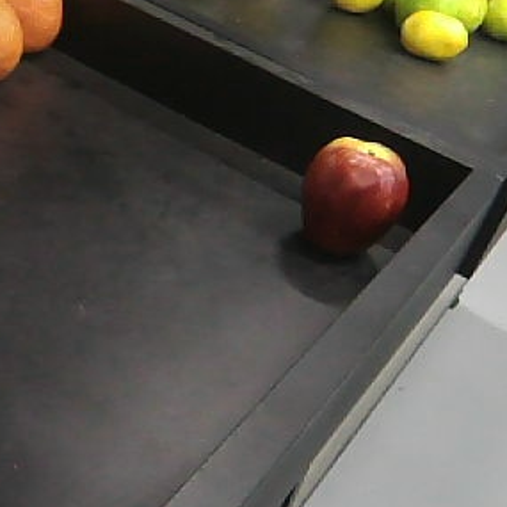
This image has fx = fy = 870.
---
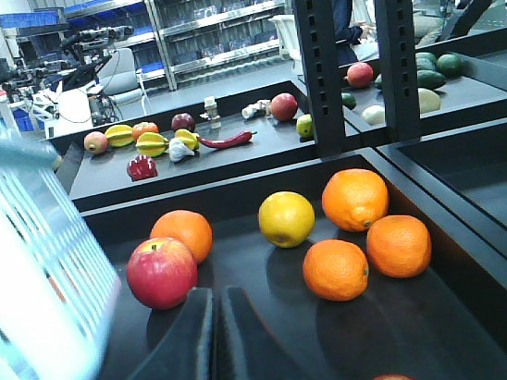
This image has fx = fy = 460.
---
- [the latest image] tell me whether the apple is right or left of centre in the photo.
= left
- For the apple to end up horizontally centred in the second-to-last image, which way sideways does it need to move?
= left
